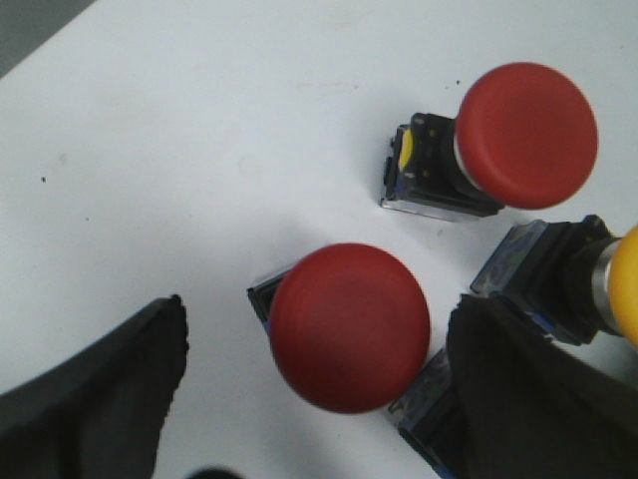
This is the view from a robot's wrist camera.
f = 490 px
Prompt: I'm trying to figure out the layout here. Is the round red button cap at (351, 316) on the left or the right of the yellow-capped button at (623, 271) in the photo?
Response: left

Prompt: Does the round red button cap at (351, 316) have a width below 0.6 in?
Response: no

